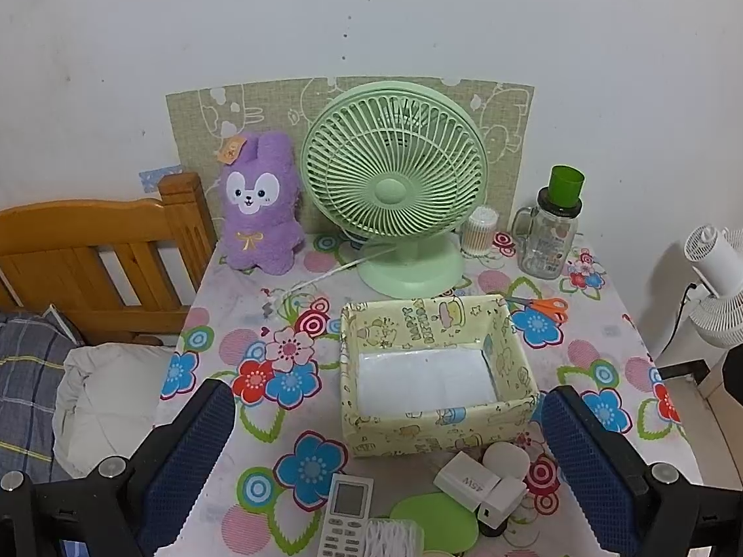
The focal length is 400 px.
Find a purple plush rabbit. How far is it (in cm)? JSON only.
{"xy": [258, 184], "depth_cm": 58.6}
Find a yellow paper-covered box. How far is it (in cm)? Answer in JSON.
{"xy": [419, 326], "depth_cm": 49.3}
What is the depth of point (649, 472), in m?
0.066
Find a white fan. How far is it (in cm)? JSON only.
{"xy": [732, 278], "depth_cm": 61.8}
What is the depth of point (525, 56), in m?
0.537
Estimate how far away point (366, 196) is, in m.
0.452
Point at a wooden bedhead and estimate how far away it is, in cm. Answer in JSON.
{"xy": [44, 246], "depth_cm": 66.1}
